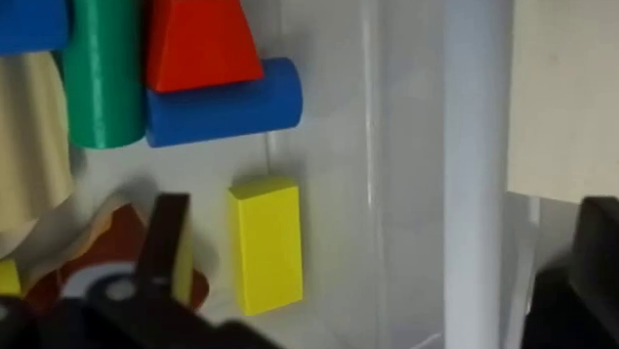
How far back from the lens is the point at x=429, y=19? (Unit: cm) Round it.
33 centimetres
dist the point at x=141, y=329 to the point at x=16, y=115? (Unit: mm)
178 millimetres
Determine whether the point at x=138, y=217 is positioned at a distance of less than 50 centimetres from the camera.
yes
